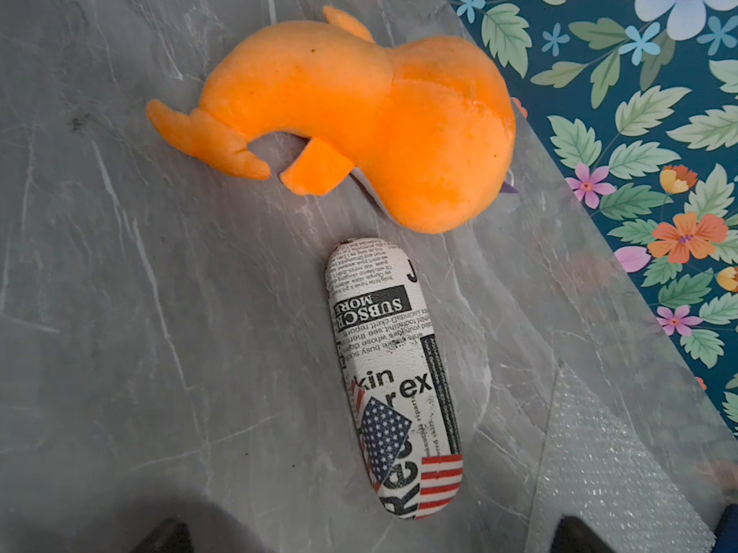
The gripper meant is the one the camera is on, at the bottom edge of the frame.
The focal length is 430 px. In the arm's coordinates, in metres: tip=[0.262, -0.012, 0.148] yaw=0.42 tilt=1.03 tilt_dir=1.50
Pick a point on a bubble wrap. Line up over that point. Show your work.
Bubble wrap: at (606, 480)
Going straight down, the gripper lands at: (196, 510)
Offset right in the picture ≈ 0.371 m
Offset up in the picture ≈ 0.012 m
Picture right, in the arm's axes = (cos(yaw), sin(yaw)) = (cos(0.42), sin(0.42)) = (0.913, 0.408)
Picture up, in the arm's axes = (-sin(yaw), cos(yaw)) = (-0.408, 0.913)
Move = offset right * picture right + offset up * picture up = 0.371 * (0.913, 0.408) + 0.012 * (-0.408, 0.913) = (0.334, 0.162) m
New position = tip + move = (0.262, -0.012) + (0.334, 0.162) = (0.596, 0.150) m
Length of the move = sqrt(0.334^2 + 0.162^2) = 0.371 m
Lined up before the move (within 0.02 m)? 0.371 >= 0.02, so no
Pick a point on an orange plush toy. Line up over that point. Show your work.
Orange plush toy: at (407, 113)
Going straight down, the gripper lands at: (196, 510)
Offset right in the picture ≈ 0.063 m
Offset up in the picture ≈ 0.198 m
Picture right, in the arm's axes = (cos(yaw), sin(yaw)) = (cos(0.42), sin(0.42)) = (0.913, 0.408)
Picture up, in the arm's axes = (-sin(yaw), cos(yaw)) = (-0.408, 0.913)
Move = offset right * picture right + offset up * picture up = 0.063 * (0.913, 0.408) + 0.198 * (-0.408, 0.913) = (-0.023, 0.206) m
New position = tip + move = (0.262, -0.012) + (-0.023, 0.206) = (0.239, 0.194) m
Length of the move = sqrt((-0.023)^2 + 0.206^2) = 0.207 m
Lined up before the move (within 0.02 m)? 0.207 >= 0.02, so no
